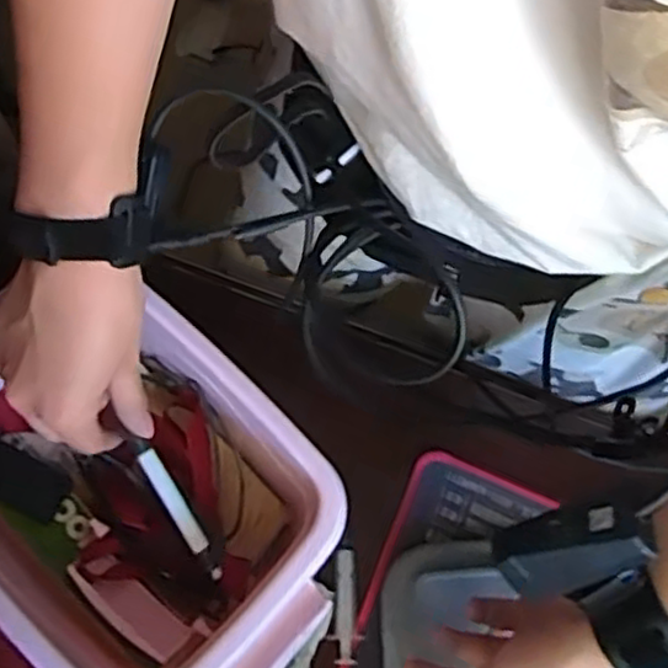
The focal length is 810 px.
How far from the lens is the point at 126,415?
46.3cm

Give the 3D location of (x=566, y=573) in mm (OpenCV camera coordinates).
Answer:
(105, 108, 383)

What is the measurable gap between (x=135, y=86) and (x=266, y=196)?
27.2cm

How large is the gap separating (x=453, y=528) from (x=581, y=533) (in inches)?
8.54

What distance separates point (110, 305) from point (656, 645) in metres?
0.294

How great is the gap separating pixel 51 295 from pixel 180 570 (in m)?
0.222

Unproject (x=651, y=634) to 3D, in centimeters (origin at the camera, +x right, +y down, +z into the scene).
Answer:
(13.7, 12.9, 37.0)

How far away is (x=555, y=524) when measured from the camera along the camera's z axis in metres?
0.386

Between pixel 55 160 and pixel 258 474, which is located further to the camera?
pixel 258 474

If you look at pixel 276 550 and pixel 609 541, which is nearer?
pixel 609 541

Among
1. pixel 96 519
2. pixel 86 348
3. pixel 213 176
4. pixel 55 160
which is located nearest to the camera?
pixel 55 160

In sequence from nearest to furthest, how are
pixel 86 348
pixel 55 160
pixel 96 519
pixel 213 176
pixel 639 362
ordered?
pixel 55 160
pixel 86 348
pixel 96 519
pixel 639 362
pixel 213 176

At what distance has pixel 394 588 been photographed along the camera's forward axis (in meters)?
0.554

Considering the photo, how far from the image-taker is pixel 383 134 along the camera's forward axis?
40.6cm

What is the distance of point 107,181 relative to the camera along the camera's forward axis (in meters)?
0.375

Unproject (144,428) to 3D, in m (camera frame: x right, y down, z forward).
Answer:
(-0.112, 0.055, 0.476)

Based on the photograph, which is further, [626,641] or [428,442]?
[428,442]

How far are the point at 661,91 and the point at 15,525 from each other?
442mm

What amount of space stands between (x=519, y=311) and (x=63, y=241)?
11.99 inches

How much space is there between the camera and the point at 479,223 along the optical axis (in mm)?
399

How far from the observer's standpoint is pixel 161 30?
0.384 meters

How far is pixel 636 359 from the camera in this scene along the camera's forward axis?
57.2 centimetres

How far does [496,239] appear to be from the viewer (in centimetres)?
39.9
